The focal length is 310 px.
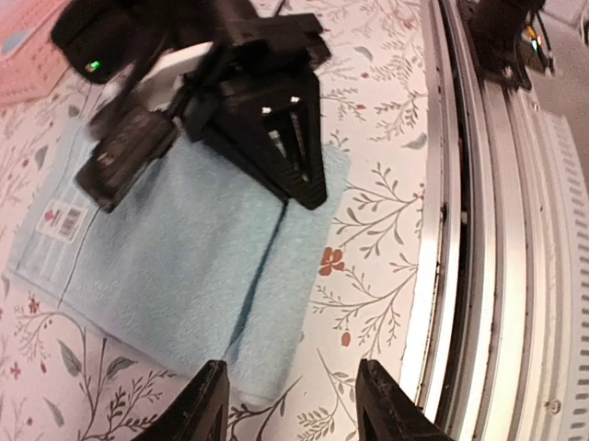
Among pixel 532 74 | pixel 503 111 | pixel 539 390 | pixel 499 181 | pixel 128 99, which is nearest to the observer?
pixel 128 99

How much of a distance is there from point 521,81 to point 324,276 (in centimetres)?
29.5

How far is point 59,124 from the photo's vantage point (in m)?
0.263

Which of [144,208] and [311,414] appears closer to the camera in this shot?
[311,414]

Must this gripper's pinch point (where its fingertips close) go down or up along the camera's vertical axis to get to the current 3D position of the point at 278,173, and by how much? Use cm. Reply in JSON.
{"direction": "up", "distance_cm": 7.5}

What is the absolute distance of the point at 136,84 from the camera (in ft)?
0.403

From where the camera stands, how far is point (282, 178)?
0.173m

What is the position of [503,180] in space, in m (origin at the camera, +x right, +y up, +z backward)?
(0.171, 0.029, -0.213)

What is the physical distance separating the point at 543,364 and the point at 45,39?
22.31 inches

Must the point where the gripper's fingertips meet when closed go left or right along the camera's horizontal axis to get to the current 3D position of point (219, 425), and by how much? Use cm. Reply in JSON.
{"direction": "left", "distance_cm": 2.3}

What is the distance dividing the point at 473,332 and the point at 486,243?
0.063m

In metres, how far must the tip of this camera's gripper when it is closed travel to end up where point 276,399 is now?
0.084

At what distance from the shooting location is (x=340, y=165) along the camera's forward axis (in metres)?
0.218

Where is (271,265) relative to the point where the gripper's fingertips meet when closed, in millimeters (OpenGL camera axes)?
(-12, 24, -86)

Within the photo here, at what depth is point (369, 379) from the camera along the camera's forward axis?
0.082 meters

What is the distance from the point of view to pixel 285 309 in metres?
0.173

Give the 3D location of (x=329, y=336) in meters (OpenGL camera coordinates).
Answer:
(0.022, -0.070, -0.173)

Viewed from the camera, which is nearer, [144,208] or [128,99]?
[128,99]

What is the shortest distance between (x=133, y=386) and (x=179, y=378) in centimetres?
3.4

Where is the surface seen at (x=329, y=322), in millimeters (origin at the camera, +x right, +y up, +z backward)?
(22, -62, -177)

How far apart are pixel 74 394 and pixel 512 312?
12.00 inches

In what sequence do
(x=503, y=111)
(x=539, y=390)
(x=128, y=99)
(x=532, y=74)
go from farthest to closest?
(x=532, y=74)
(x=503, y=111)
(x=539, y=390)
(x=128, y=99)

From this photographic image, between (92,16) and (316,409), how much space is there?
275 millimetres

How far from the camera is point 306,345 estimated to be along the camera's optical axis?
0.561 feet

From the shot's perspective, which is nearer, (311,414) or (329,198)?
(311,414)

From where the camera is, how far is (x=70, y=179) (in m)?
0.214

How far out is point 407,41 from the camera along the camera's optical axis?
29.0cm
